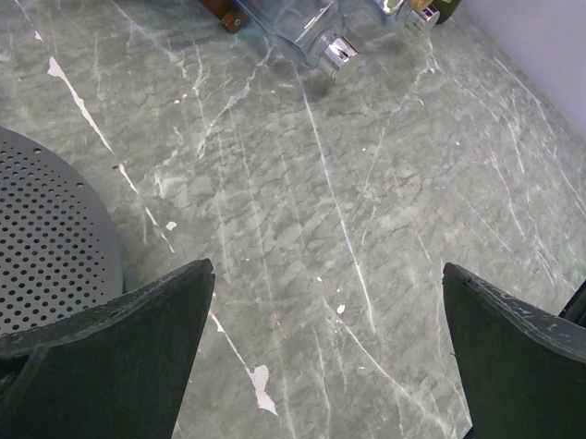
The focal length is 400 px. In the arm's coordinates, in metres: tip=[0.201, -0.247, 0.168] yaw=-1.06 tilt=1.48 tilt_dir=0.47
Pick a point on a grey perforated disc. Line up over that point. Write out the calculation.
Grey perforated disc: at (34, 240)
Going straight down, the gripper lands at: (242, 366)
Error right in the image ≈ -0.122 m
Error up in the image ≈ 0.032 m
Image right, in the arm's axes = (cos(yaw), sin(yaw)) = (cos(-1.06), sin(-1.06)) = (0.489, -0.872)
Image up, in the arm's axes = (-sin(yaw), cos(yaw)) = (0.872, 0.489)
Move = error right × image right + error up × image up = -0.122 × (0.489, -0.872) + 0.032 × (0.872, 0.489) = (-0.032, 0.122) m
Goal = tip + move = (0.201, -0.247) + (-0.032, 0.122) = (0.169, -0.125) m
Distance to move = √((-0.032)² + 0.122²) = 0.126 m
Lined up already (within 0.02 m)? 0.126 ≥ 0.02, so no
